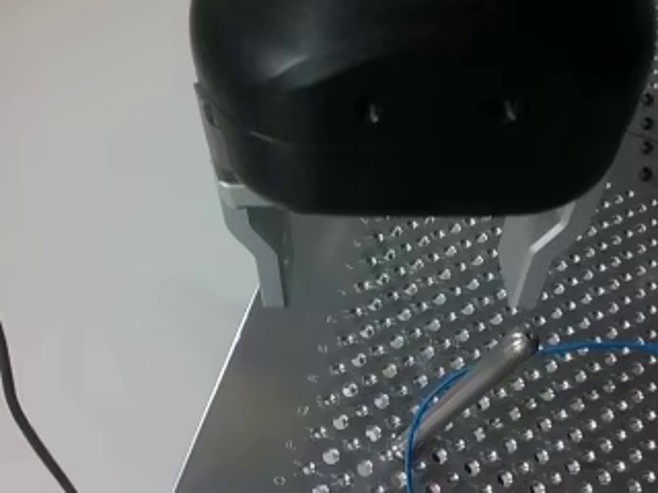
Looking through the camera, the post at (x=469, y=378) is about 26.0cm away.
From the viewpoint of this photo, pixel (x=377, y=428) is 35.7cm away.
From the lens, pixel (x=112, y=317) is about 36.5cm away.
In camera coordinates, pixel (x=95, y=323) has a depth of 36.2cm.
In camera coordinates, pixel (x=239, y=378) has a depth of 35.8cm.
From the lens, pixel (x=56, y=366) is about 34.6cm away.
